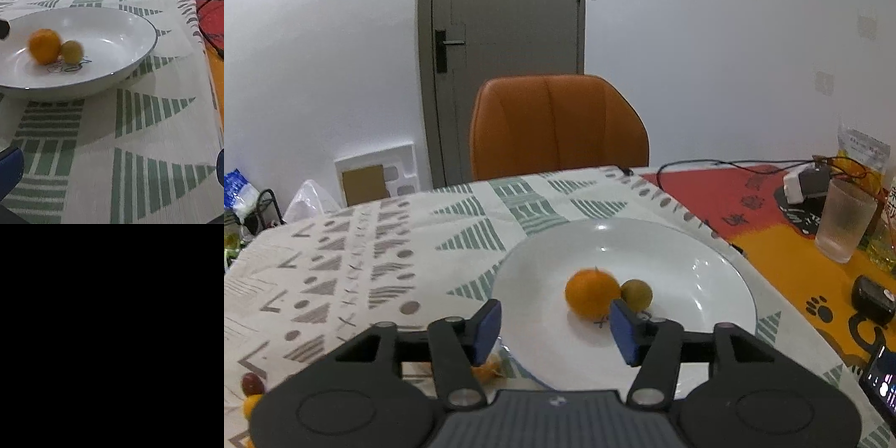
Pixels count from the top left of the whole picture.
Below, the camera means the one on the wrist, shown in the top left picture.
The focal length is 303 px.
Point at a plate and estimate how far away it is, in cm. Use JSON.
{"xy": [135, 29], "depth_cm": 34.9}
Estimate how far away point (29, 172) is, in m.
0.206
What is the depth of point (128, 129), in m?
0.244
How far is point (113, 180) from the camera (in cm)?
19.8
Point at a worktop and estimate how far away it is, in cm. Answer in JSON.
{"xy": [150, 117], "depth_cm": 25.2}
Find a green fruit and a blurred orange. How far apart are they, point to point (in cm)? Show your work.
Green fruit: pixel (72, 51), depth ≈ 32.2 cm
Blurred orange: pixel (43, 46), depth ≈ 32.3 cm
Difference in the image plane ≈ 3.2 cm
Depth difference = 32.3 - 32.2 = 0.1 cm
Straight-line distance = sqrt(difference in the image plane^2 + depth difference^2) = sqrt(3.2^2 + 0.1^2) = 3.2 cm
